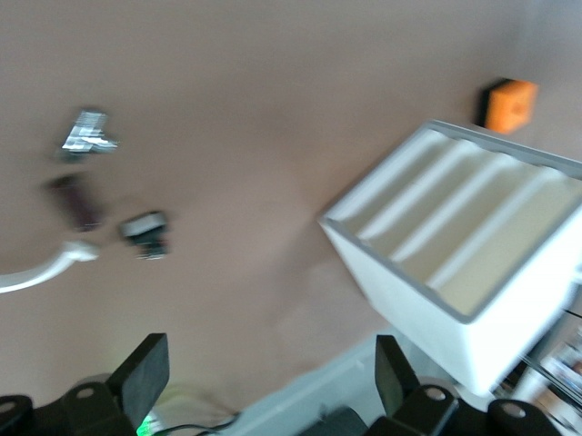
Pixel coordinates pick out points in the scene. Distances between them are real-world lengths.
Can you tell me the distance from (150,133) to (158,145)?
0.70 inches

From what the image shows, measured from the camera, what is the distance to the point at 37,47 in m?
0.317

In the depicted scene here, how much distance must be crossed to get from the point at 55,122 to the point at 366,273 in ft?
1.622

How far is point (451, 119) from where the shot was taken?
26.98 inches

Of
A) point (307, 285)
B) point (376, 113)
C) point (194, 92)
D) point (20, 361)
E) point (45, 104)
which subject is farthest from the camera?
point (307, 285)

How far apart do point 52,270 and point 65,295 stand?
2.09 inches

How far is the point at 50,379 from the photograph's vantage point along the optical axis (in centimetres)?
49.1

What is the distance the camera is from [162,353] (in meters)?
0.146

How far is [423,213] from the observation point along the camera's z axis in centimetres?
54.4

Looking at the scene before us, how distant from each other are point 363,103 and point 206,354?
1.681 ft

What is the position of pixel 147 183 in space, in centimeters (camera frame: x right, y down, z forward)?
(-17.9, -4.8, 43.0)

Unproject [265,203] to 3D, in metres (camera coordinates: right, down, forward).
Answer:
(-0.044, -0.029, 0.542)

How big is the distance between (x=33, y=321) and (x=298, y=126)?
43.0cm

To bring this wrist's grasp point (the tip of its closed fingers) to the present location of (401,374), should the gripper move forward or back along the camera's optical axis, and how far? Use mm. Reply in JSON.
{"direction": "back", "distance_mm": 45}

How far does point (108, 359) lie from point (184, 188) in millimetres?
294

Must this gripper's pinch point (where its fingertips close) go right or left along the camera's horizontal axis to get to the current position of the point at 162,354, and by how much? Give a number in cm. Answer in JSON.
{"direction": "left", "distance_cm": 4.4}

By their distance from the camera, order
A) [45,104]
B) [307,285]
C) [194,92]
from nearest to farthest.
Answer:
[45,104], [194,92], [307,285]

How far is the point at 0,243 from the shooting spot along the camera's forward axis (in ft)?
1.239

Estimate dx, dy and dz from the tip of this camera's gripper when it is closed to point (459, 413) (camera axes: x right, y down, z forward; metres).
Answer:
(0.058, -0.007, -0.063)

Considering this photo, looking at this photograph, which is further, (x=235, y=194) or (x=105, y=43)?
(x=235, y=194)

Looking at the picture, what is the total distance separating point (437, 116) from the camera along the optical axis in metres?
0.657

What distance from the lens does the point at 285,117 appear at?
0.488 metres

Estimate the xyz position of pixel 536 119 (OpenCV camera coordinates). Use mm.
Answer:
(600, -253, 861)

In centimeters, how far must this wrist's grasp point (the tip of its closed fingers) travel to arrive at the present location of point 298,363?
71.3

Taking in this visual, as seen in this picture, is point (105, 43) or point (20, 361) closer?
point (105, 43)

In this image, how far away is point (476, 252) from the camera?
18.26 inches

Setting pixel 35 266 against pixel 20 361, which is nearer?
pixel 35 266
